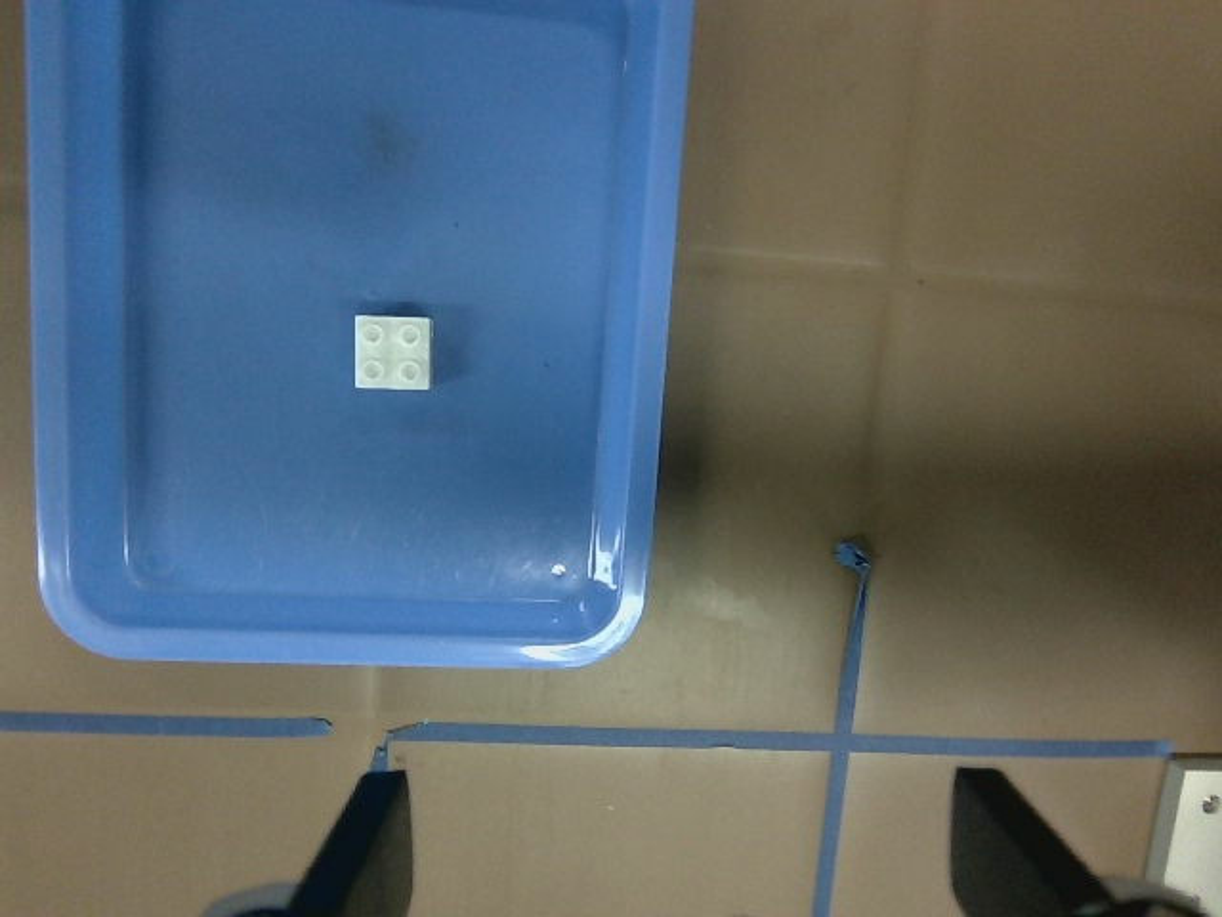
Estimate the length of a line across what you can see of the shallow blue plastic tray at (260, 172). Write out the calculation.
Actual size ≈ 26.3 cm
Edges: (35, 333), (665, 333)
Size in pixels = 665 − 35 = 630 px
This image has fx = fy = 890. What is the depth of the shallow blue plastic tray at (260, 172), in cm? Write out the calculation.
Depth = focal length × actual size ÷ size in pixels = 890 × 26.3 ÷ 630 = 37.2 cm
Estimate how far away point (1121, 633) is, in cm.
47.8
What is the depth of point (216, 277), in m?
0.396
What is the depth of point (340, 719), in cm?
43.7
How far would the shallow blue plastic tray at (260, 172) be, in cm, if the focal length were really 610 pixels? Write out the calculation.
Depth = focal length × actual size ÷ size in pixels = 610 × 26.3 ÷ 630 = 25.5 cm
